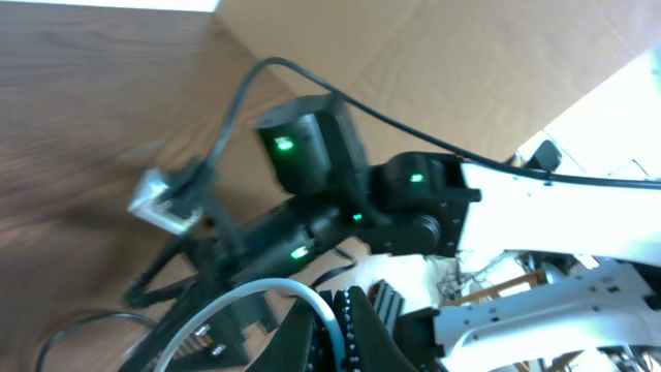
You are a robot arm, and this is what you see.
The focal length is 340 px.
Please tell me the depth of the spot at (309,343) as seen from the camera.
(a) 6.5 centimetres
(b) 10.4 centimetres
(a)
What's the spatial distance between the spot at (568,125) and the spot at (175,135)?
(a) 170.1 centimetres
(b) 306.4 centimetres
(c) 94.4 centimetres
(b)
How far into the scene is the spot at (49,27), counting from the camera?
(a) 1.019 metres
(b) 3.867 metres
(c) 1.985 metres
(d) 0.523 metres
(d)
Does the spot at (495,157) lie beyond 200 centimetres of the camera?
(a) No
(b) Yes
(a)
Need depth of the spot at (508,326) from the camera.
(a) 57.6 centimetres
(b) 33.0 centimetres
(b)
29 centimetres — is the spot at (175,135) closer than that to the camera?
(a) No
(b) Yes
(a)
